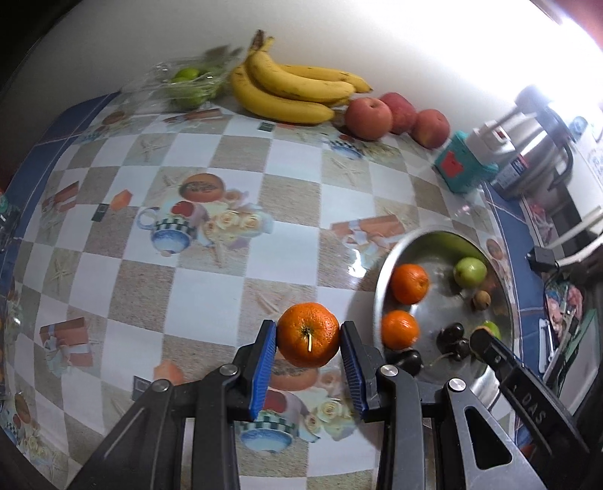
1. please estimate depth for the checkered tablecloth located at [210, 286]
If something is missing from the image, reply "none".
~19.4 cm
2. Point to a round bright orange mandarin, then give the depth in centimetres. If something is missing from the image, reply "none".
[308, 334], 11.2 cm
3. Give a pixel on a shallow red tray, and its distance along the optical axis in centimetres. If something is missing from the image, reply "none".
none
